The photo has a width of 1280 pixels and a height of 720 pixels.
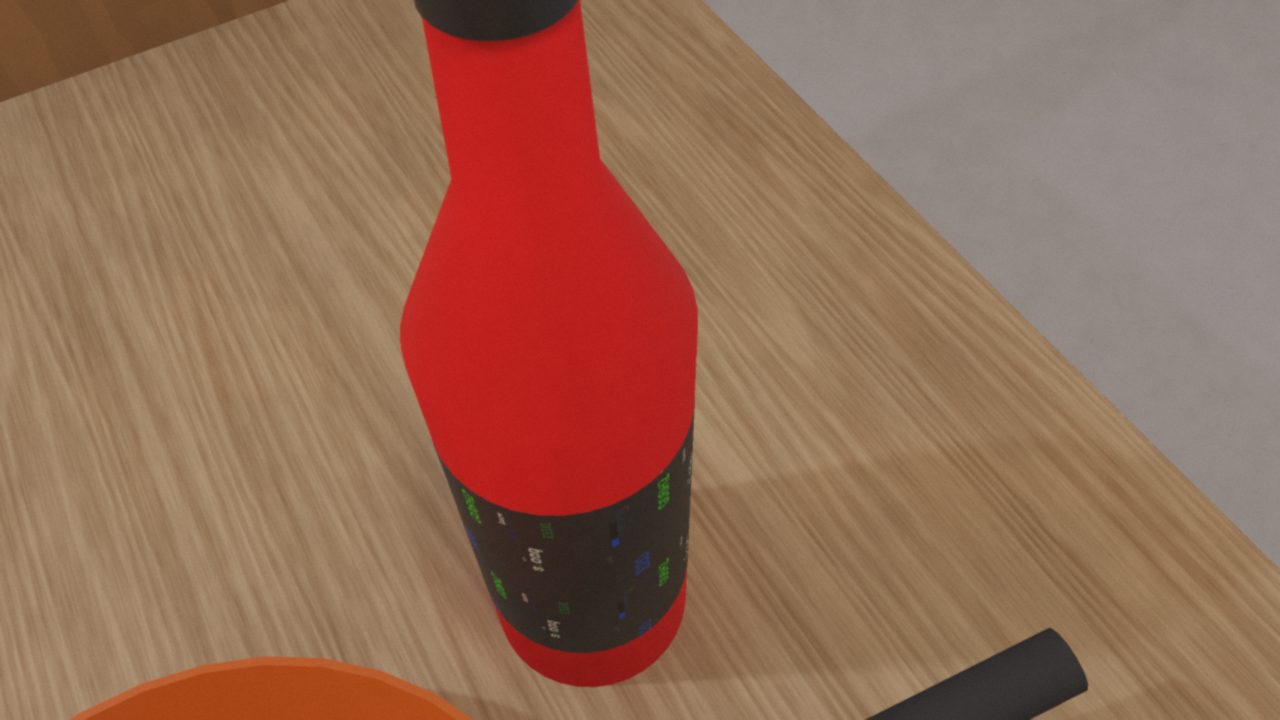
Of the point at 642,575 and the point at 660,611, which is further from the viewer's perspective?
the point at 660,611

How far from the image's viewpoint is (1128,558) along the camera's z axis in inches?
16.56

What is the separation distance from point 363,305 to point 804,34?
139.2cm

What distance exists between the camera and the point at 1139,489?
1.437 feet

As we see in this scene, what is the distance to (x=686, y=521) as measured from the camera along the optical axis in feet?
1.101

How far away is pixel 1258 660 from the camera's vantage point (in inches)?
15.59

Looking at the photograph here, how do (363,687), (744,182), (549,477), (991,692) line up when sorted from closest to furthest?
(549,477) < (991,692) < (363,687) < (744,182)

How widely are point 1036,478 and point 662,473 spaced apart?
0.759 feet

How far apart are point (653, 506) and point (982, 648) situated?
0.185 metres

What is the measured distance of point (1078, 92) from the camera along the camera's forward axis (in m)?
1.634

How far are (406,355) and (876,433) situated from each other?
0.856 feet

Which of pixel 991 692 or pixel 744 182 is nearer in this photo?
pixel 991 692

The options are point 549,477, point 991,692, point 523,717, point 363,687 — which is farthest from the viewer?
point 523,717

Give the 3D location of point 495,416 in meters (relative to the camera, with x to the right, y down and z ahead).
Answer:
(-0.033, 0.013, 0.239)

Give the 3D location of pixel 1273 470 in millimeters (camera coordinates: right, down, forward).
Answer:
(769, 134, 1252)

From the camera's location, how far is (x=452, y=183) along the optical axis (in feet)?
0.709

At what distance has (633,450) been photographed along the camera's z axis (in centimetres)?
25.6

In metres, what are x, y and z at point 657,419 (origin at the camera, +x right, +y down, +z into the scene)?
(0.004, 0.015, 0.254)

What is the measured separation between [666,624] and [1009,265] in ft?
3.925

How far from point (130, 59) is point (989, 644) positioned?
56.3 cm

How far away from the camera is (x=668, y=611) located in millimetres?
371

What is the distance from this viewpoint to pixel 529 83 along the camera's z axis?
18.3cm

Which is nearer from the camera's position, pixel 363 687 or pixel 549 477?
pixel 549 477
